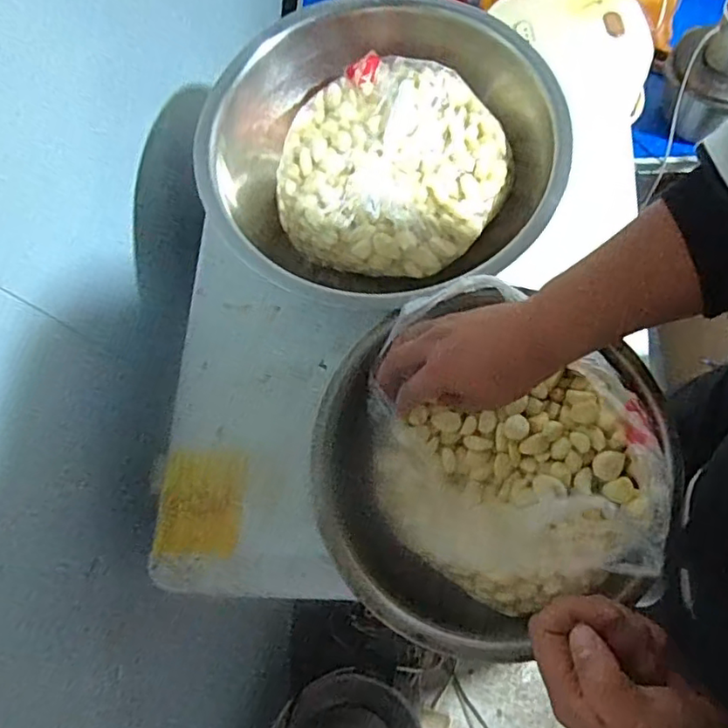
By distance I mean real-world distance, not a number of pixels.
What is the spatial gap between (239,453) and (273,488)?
0.053 m

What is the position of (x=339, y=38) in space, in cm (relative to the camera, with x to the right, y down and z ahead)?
(-2.6, -38.9, 72.9)

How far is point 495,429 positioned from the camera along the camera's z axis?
53.7cm

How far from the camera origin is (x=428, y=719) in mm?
1297

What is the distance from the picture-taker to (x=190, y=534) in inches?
24.93

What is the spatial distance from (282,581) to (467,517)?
209 mm

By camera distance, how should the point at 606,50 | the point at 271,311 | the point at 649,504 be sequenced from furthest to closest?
the point at 606,50, the point at 271,311, the point at 649,504

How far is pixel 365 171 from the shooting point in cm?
62.7

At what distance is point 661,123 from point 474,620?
97.9cm

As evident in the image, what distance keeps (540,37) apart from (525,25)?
0.031 meters

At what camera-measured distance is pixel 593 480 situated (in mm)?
503

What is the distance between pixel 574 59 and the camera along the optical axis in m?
0.893

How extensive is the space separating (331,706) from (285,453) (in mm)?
625

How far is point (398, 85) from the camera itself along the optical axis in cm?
65.0

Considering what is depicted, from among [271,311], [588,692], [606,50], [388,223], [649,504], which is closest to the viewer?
[588,692]

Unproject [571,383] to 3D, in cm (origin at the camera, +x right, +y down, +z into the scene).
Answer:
(19.8, 1.9, 54.7)

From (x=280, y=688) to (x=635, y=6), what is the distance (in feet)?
4.094

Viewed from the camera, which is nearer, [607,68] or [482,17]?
[482,17]

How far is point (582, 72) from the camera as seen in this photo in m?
0.892

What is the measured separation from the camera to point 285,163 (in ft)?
2.163

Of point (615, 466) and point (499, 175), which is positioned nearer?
point (615, 466)

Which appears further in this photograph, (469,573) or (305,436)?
(305,436)

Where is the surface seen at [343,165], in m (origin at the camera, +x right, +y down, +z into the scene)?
(-0.018, -0.207, 0.635)
